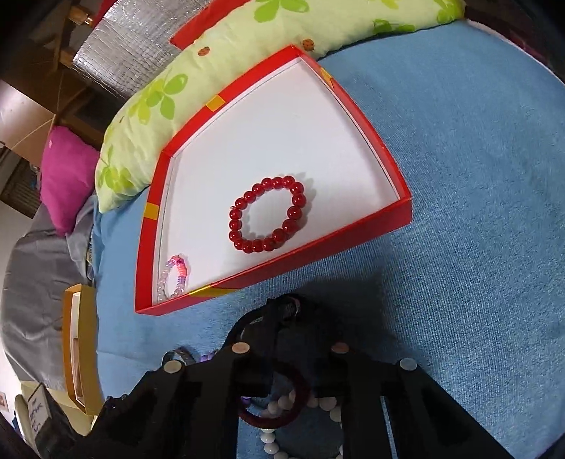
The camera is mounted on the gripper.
Query: Say which is nearer to the lens: the green leaf-print pillow located at x=211, y=83 or the point at x=127, y=222.
Result: The green leaf-print pillow located at x=211, y=83.
Query: What depth does the camera see the red box located at x=319, y=251 at?
Result: 11.8 cm.
Query: Identify whichever of the point at x=113, y=177 and the point at x=376, y=160 lies farther from the camera.
Result: The point at x=113, y=177.
Query: Estimate the extra distance from the camera to the point at x=247, y=136 compared with the point at x=439, y=123.
Result: 9.8 cm.
